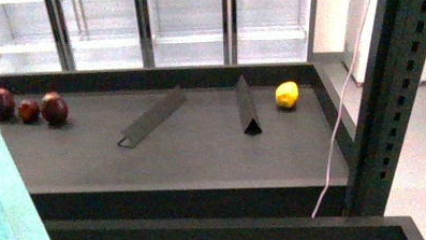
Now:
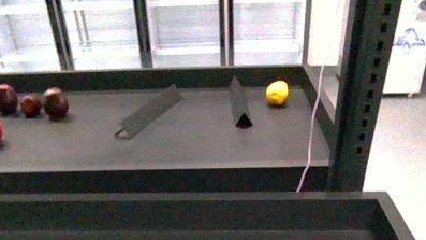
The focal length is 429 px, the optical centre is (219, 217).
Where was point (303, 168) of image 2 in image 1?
[321, 188]
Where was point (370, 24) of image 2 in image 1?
[400, 42]
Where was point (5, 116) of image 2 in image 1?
[2, 122]
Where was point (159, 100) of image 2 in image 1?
[163, 103]
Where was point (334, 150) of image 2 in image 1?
[354, 170]
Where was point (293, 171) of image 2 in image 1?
[309, 191]
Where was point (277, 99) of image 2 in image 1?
[287, 102]
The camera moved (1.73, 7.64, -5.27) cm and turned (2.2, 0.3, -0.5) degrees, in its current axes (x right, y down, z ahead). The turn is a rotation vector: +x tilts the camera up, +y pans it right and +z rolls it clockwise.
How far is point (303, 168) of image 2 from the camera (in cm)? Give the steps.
Match in image 1: (321, 188)
Lens distortion: small
Corrected for the turn = (321, 188) rotated by (-2.2, -0.3, 0.5) degrees = (319, 205)
Shift in y = 205 - 168 = 37 px
Pixels from centre = 205 - 217 = -12 px
Depth = (focal length × move down - pixels from centre × move ahead) / shift = (429 × 7.64 - (-12) × (-5.27)) / 37 = (3277.56 - 63.24) / 37 = 3214.32 / 37 = 86.9 cm
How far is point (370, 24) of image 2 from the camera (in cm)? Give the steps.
Match in image 1: (400, 42)
Lens distortion: small
Corrected for the turn = (400, 42) rotated by (-2.2, -0.3, 0.5) degrees = (396, 63)
Shift in y = 63 - 24 = 39 px
Pixels from centre = 63 - 217 = -154 px
Depth = (focal length × move down - pixels from centre × move ahead) / shift = (429 × 7.64 - (-154) × (-5.27)) / 39 = (3277.56 - 811.58) / 39 = 2465.98 / 39 = 63.2 cm
